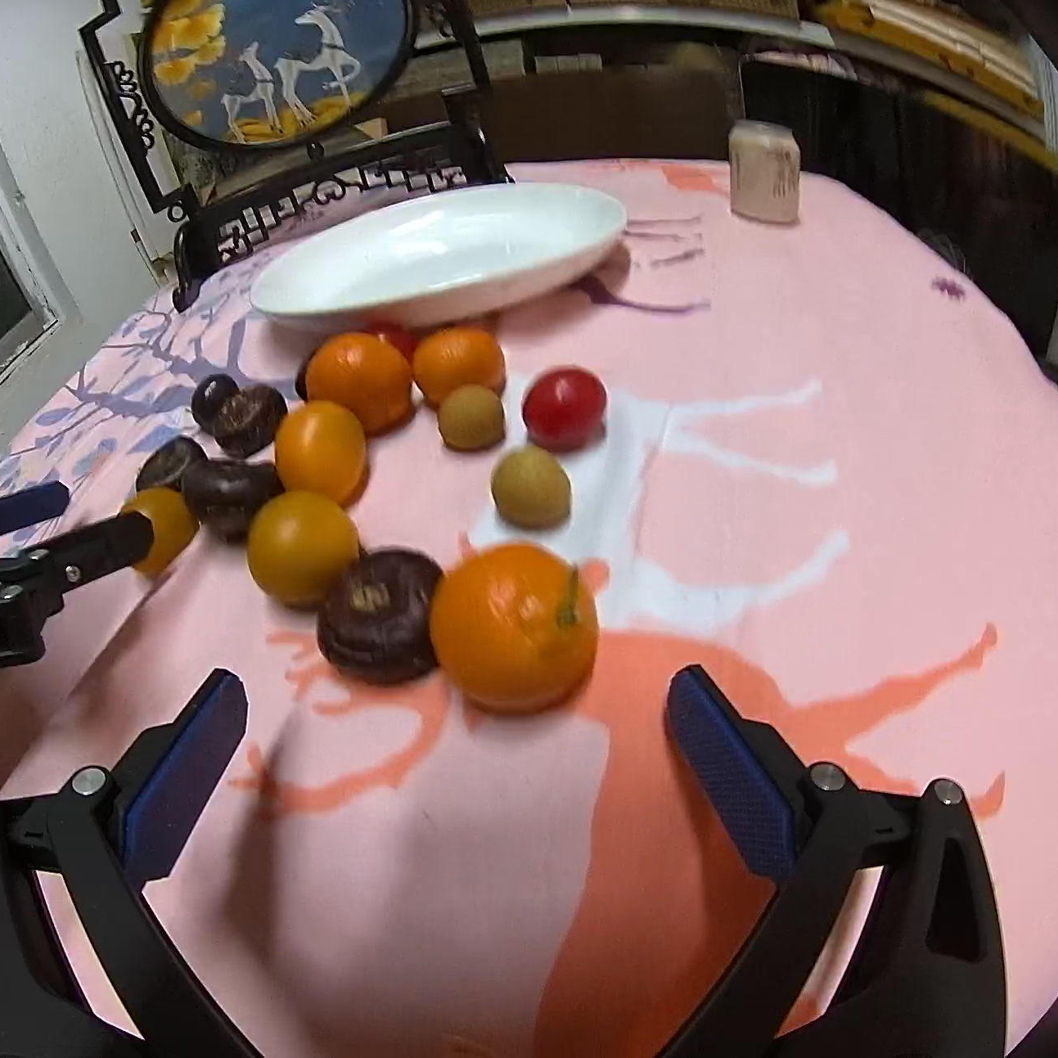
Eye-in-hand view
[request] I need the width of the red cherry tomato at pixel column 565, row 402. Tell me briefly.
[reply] Just about 30 mm.
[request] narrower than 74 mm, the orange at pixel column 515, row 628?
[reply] Yes.
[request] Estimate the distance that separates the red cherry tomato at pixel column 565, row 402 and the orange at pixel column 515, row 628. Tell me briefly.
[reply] Best guess: 96 mm.
